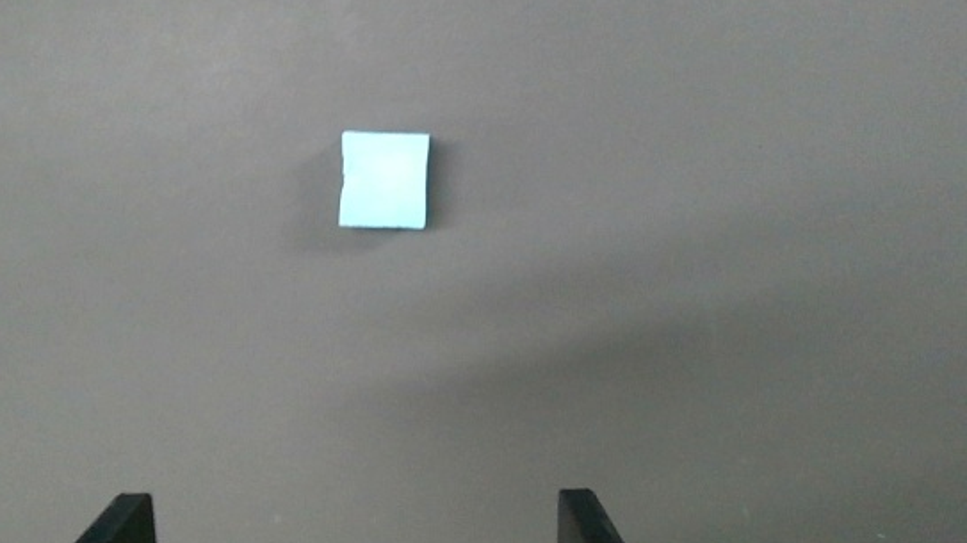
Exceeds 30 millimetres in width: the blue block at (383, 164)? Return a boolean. true
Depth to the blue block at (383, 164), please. 45.7 centimetres
